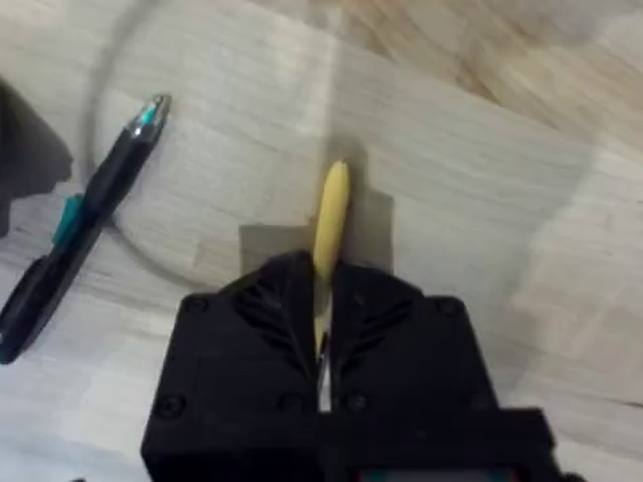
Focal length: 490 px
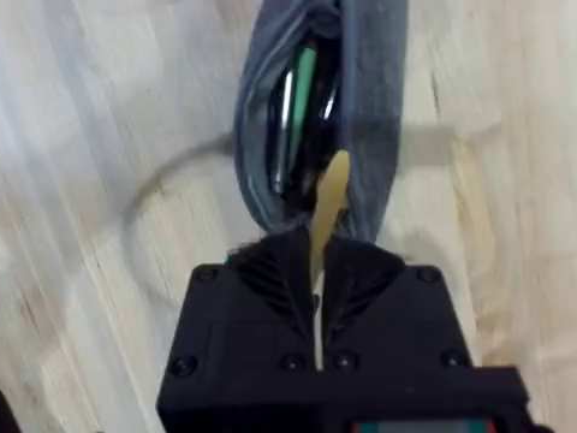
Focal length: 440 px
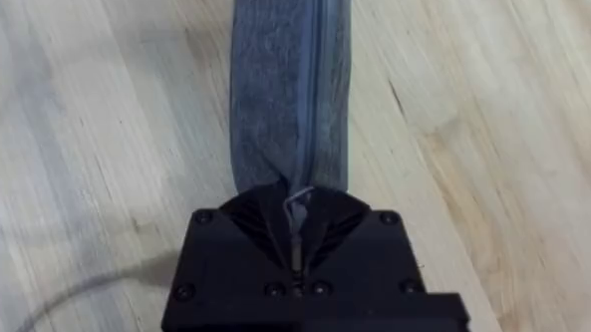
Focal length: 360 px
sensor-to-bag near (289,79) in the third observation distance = 201 millimeters.
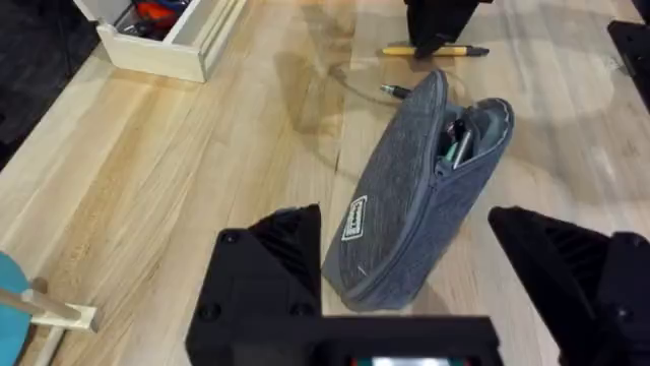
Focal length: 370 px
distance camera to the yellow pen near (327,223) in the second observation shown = 195 millimeters.
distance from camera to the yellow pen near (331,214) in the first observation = 189 millimeters.
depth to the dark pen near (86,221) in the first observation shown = 187 millimeters.
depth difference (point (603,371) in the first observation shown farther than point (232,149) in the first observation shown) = 51 millimeters.
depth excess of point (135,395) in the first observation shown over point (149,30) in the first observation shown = 75 millimeters.
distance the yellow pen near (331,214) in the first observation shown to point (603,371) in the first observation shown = 156 millimeters.
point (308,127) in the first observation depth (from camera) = 180 millimeters.
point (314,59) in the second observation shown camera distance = 268 millimeters.
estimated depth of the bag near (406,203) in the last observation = 253 millimeters.
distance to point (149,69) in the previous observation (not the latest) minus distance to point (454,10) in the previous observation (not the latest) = -56 millimeters.
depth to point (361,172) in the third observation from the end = 240 millimeters.
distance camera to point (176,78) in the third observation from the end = 309 millimeters.
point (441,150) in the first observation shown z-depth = 184 millimeters.
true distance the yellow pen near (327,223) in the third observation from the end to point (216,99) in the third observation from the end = 160 millimeters.
